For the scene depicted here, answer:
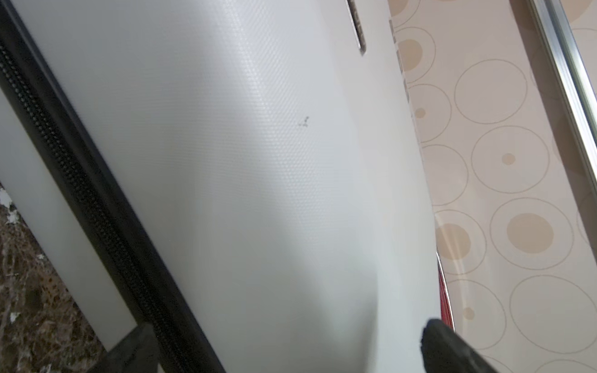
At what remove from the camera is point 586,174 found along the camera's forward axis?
1.509 feet

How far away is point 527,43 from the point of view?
492mm

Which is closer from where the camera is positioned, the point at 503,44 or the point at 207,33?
the point at 207,33

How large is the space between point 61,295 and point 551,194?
0.616m

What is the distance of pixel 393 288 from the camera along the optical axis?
0.137 meters

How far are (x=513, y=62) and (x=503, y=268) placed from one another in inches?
12.44

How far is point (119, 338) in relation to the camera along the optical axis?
0.621 ft

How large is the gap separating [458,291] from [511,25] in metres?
0.426

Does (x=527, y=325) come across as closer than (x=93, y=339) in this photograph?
No

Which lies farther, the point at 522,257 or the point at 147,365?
the point at 522,257

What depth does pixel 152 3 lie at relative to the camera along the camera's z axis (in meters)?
0.071

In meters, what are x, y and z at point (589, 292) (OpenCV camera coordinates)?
(0.417, 0.139, 0.461)

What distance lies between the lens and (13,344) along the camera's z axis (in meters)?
0.181

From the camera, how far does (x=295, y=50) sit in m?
0.088

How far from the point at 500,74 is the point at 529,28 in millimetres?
76

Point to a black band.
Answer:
[44, 119]

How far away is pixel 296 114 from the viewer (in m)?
0.087

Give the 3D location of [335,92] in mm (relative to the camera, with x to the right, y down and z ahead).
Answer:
(13, -31, 105)
